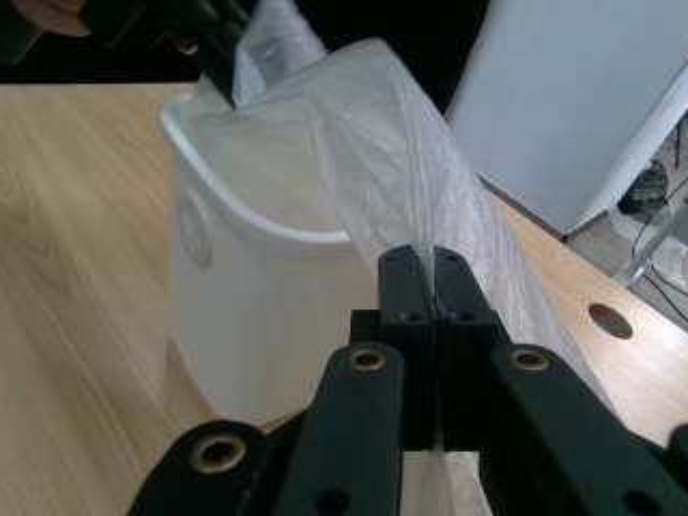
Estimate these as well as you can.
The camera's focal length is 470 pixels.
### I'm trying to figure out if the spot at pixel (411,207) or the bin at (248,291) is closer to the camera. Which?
The spot at pixel (411,207) is closer.

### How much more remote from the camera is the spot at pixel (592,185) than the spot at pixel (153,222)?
Close to 134.8 centimeters.

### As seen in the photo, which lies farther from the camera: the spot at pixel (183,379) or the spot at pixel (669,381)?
The farther one is the spot at pixel (669,381).

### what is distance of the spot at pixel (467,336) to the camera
Depth: 7.6 centimeters.

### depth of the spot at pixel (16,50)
Somewhere near 23.2 centimeters.

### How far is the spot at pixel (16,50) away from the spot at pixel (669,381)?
Close to 54.3 centimeters.

